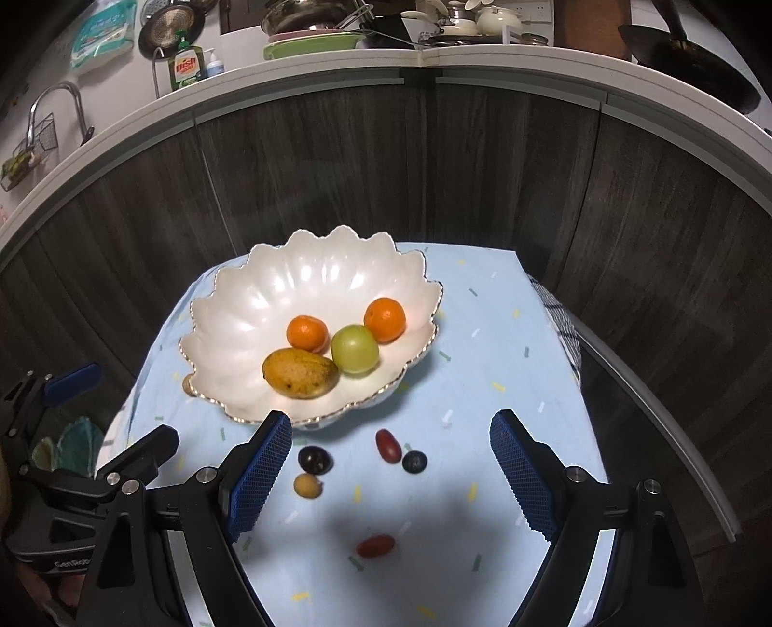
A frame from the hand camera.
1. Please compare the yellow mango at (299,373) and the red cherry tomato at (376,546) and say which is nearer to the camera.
the red cherry tomato
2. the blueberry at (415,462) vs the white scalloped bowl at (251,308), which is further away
the white scalloped bowl
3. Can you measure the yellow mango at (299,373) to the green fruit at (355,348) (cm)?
5.8 cm
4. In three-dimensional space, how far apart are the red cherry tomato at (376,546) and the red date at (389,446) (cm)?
8.8 cm
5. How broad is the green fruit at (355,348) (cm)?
4.5 cm
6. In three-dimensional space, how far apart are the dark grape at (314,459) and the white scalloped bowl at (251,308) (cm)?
22.6 cm
